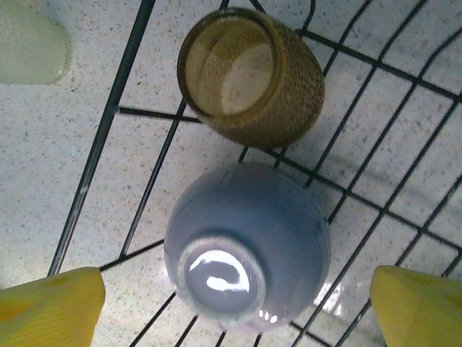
Q1. Would a small move of the gripper to the camera's right take it farther from the pale cup at (29, 43)?
A1. Yes

Q2. For a person standing opposite the camera and facing it, which side of the pale cup at (29, 43) is the brown cup at (253, 76) on from their point of view, left or right?
A2. Left

